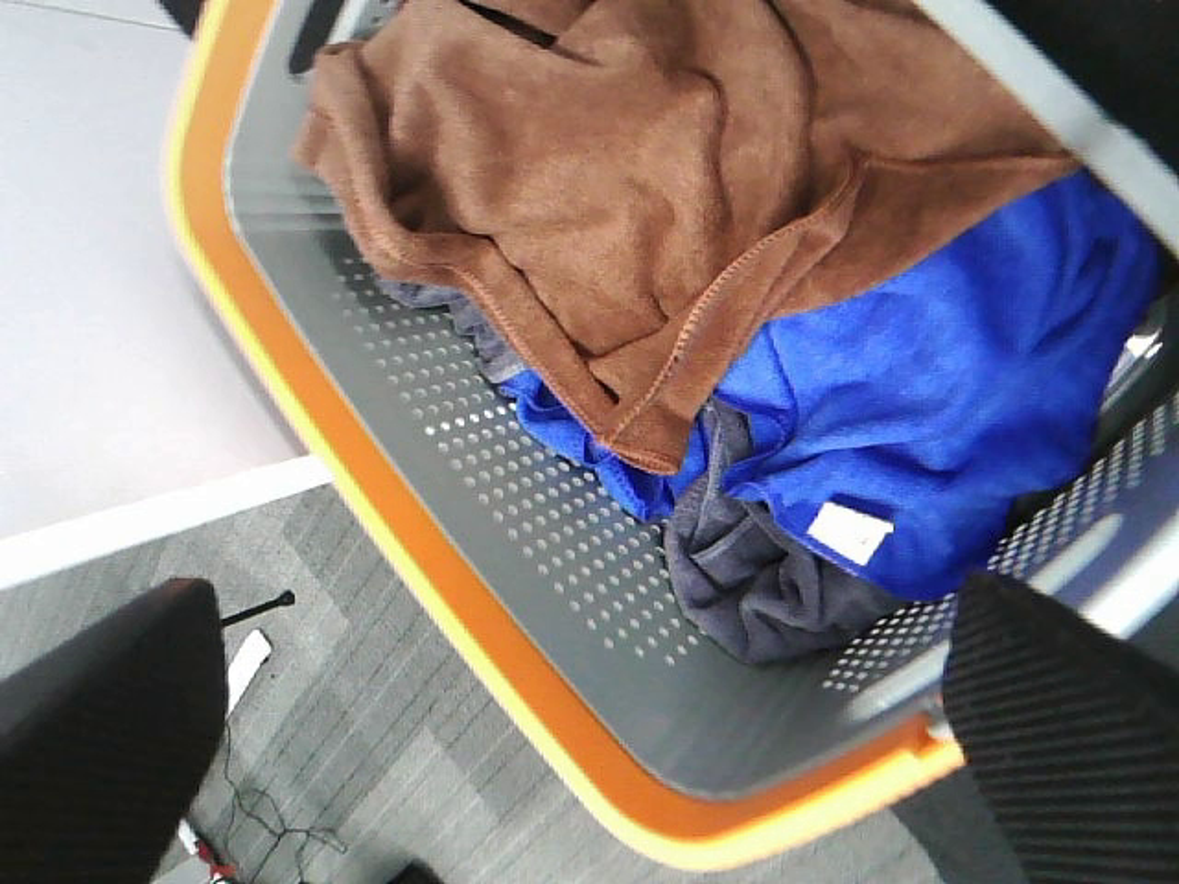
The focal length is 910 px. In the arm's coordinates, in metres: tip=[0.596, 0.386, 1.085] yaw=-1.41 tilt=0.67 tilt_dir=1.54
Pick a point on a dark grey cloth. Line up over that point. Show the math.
Dark grey cloth: at (756, 573)
Where the gripper would land: (1040, 349)
Error right in the image ≈ -0.101 m
Error up in the image ≈ -0.117 m
Image right, in the arm's axes = (cos(yaw), sin(yaw)) = (cos(-1.41), sin(-1.41)) = (0.160, -0.987)
Image up, in the arm's axes = (-sin(yaw), cos(yaw)) = (0.987, 0.160)
Move = error right × image right + error up × image up = -0.101 × (0.160, -0.987) + (-0.117) × (0.987, 0.160) = (-0.132, 0.081) m
Goal = tip + move = (0.596, 0.386) + (-0.132, 0.081) = (0.464, 0.467) m
Distance to move = √((-0.132)² + 0.081²) = 0.155 m
Lined up before the move (within 0.02 m)? 0.155 ≥ 0.02, so no
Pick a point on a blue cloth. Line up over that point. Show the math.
Blue cloth: at (922, 387)
Where the gripper would land: (1040, 349)
Error right in the image ≈ -0.038 m
Error up in the image ≈ -0.019 m
Image right, in the arm's axes = (cos(yaw), sin(yaw)) = (cos(-1.41), sin(-1.41)) = (0.160, -0.987)
Image up, in the arm's axes = (-sin(yaw), cos(yaw)) = (0.987, 0.160)
Move = error right × image right + error up × image up = -0.038 × (0.160, -0.987) + (-0.019) × (0.987, 0.160) = (-0.025, 0.034) m
Goal = tip + move = (0.596, 0.386) + (-0.025, 0.034) = (0.571, 0.420) m
Distance to move = √((-0.025)² + 0.034²) = 0.042 m
Lined up before the move (within 0.02 m)? 0.042 ≥ 0.02, so no
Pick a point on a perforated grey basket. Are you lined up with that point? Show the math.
Perforated grey basket: at (500, 500)
Where the gripper would land: (1040, 349)
Error right in the image ≈ -0.201 m
Error up in the image ≈ -0.087 m
Image right, in the arm's axes = (cos(yaw), sin(yaw)) = (cos(-1.41), sin(-1.41)) = (0.160, -0.987)
Image up, in the arm's axes = (-sin(yaw), cos(yaw)) = (0.987, 0.160)
Move = error right × image right + error up × image up = -0.201 × (0.160, -0.987) + (-0.087) × (0.987, 0.160) = (-0.118, 0.184) m
Goal = tip + move = (0.596, 0.386) + (-0.118, 0.184) = (0.478, 0.570) m
Distance to move = √((-0.118)² + 0.184²) = 0.219 m
Lined up (within 0.02 m)? 0.219 ≥ 0.02, so no
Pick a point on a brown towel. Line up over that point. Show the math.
Brown towel: at (608, 166)
Where the gripper would land: (1040, 349)
Error right in the image ≈ -0.180 m
Error up in the image ≈ 0.063 m
Image right, in the arm's axes = (cos(yaw), sin(yaw)) = (cos(-1.41), sin(-1.41)) = (0.160, -0.987)
Image up, in the arm's axes = (-sin(yaw), cos(yaw)) = (0.987, 0.160)
Move = error right × image right + error up × image up = -0.180 × (0.160, -0.987) + 0.063 × (0.987, 0.160) = (0.033, 0.188) m
Goal = tip + move = (0.596, 0.386) + (0.033, 0.188) = (0.629, 0.574) m
Distance to move = √(0.033² + 0.188²) = 0.191 m
Lined up before the move (within 0.02 m)? 0.191 ≥ 0.02, so no
